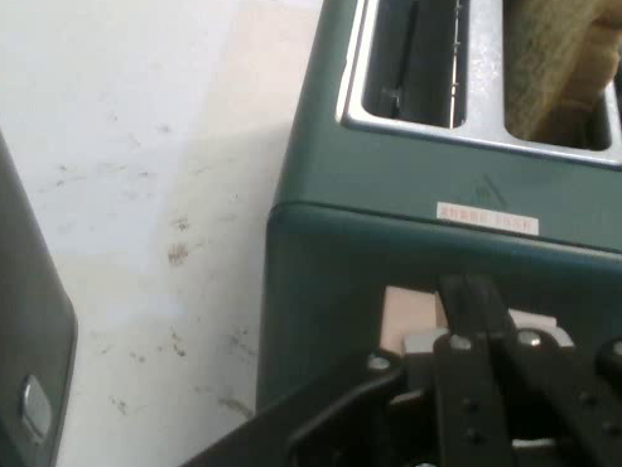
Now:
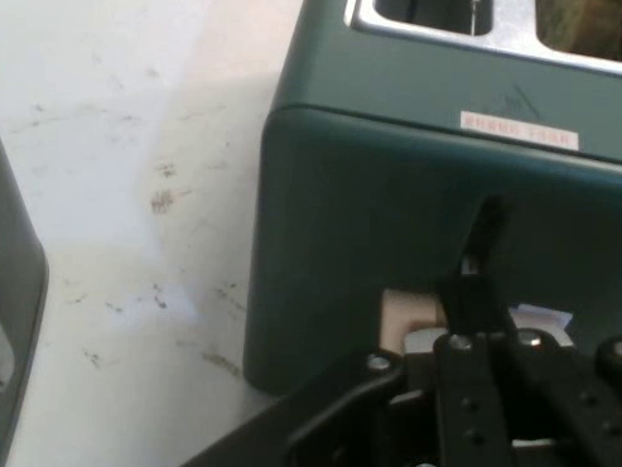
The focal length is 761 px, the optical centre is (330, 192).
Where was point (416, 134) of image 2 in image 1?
[399, 225]
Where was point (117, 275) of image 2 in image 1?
[139, 326]
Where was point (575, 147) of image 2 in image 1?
[536, 232]
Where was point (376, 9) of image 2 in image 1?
[363, 104]
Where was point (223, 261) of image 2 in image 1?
[236, 310]
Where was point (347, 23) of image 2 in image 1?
[338, 120]
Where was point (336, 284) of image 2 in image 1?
[335, 345]
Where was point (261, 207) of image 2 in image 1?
[268, 283]
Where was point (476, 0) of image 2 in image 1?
[455, 84]
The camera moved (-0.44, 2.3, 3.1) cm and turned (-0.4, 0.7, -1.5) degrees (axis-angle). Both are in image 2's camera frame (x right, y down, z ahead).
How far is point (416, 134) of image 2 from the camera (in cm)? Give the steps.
In image 1: (399, 225)
Lens distortion: small
With the camera's turn undone = (399, 225) rotated by (0.4, -0.7, 1.5) degrees = (389, 221)
Shift in y = 221 - 134 = 87 px
Pixels from centre = 221 - 192 = 29 px
Depth = (focal length * move down - pixels from centre * move ahead) / shift = (761 * 2.3 - 29 * 3.1) / 87 = (1750.3 - 89.9) / 87 = 1660.4 / 87 = 19.1 cm
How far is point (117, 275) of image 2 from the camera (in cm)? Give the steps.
In image 1: (139, 326)
Lens distortion: small
With the camera's turn undone = (139, 326) rotated by (0.4, -0.7, 1.5) degrees = (126, 316)
Shift in y = 316 - 275 = 41 px
Pixels from centre = 316 - 192 = 124 px
Depth = (focal length * move down - pixels from centre * move ahead) / shift = (761 * 2.3 - 124 * 3.1) / 41 = (1750.3 - 384.4) / 41 = 1365.9 / 41 = 33.3 cm
